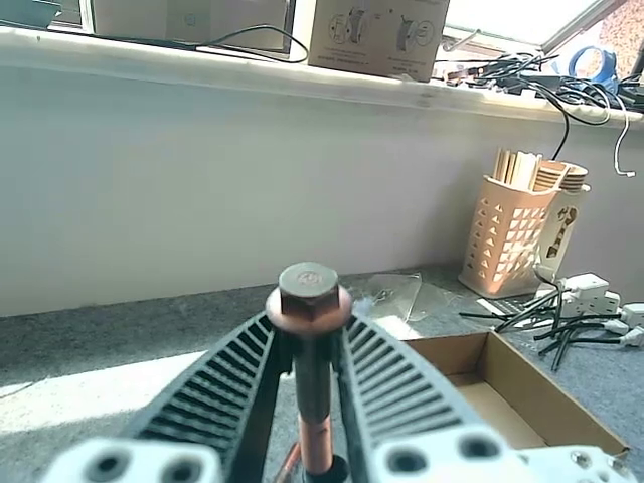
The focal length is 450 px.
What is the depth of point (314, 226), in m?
0.591
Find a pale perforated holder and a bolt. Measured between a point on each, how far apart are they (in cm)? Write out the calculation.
Pale perforated holder: at (510, 215), depth ≈ 59.6 cm
Bolt: at (309, 292), depth ≈ 12.2 cm
Offset in the image plane ≈ 25.5 cm
Depth offset = 59.6 − 12.2 = 47.4 cm
Straight-line distance = √(offset in the image plane² + depth offset²) = √(25.5² + 47.4²) = 53.8 cm
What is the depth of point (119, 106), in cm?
43.3
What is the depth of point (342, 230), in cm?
61.5
